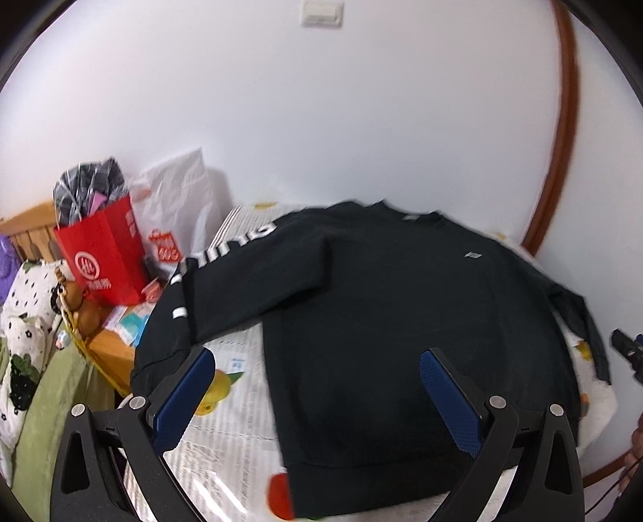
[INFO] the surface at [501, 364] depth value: 0.262 metres
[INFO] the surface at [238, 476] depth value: 0.166 metres
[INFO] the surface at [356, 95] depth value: 0.462 metres
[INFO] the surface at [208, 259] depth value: 0.419 metres
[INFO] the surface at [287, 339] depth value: 0.296 metres
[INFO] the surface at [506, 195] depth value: 0.603 metres
